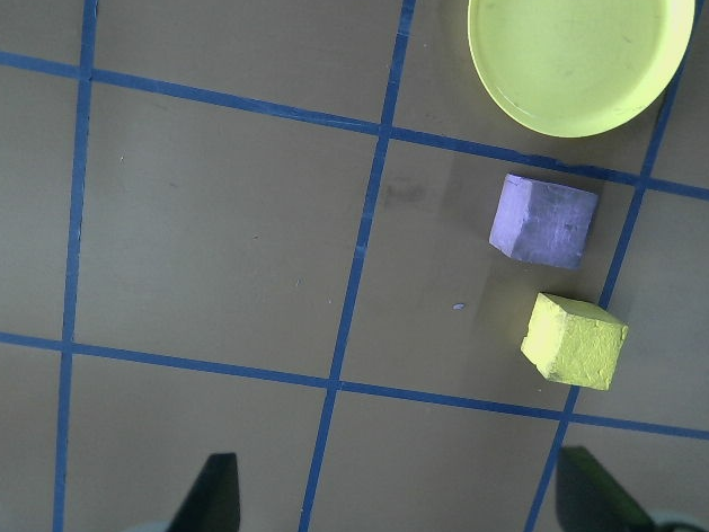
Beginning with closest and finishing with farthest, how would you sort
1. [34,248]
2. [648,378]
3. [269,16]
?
[269,16] → [34,248] → [648,378]

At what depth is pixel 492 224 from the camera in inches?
18.42

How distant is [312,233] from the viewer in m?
0.460

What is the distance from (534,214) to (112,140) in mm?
346

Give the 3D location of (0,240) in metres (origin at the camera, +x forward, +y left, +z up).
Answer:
(0.445, 0.303, 0.022)

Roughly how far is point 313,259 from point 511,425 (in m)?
0.263

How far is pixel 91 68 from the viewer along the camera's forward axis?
0.413 metres

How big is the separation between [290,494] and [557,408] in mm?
284

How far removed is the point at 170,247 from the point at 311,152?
0.148m

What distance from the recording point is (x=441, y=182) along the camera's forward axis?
0.455 m

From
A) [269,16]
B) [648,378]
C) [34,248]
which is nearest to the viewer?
[269,16]

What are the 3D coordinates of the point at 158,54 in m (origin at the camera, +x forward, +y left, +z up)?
(0.413, 0.155, 0.168)

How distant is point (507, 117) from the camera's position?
17.46 inches

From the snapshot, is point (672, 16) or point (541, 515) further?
point (541, 515)

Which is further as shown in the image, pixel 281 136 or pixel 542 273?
pixel 542 273

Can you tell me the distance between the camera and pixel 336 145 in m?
0.441

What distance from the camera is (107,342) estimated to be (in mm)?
475

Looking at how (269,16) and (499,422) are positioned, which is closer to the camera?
(269,16)

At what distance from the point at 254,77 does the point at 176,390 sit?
0.960 ft

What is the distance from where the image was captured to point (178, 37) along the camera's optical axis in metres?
0.411

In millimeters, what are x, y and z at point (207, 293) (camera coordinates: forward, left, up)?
(469, 132, -25)

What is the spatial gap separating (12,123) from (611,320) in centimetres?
51.8

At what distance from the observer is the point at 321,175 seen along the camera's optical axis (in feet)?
1.465
